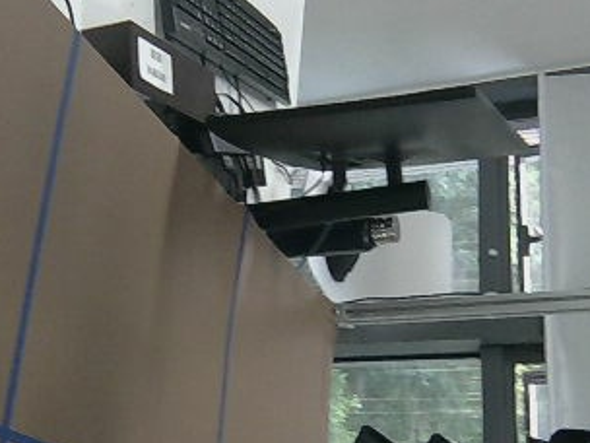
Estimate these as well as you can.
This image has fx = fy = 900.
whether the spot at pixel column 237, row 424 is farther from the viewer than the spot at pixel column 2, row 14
Yes.
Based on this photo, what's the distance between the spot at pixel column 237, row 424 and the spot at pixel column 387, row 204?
Roughly 0.367 m.
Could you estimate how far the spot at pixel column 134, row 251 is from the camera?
Roughly 0.944 m.
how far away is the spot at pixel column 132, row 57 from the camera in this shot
Roughly 1.056 m.
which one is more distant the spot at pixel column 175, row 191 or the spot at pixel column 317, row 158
The spot at pixel column 317, row 158.
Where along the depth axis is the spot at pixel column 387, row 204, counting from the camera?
Roughly 1.260 m.
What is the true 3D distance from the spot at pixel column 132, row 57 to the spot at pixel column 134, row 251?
Roughly 0.249 m.
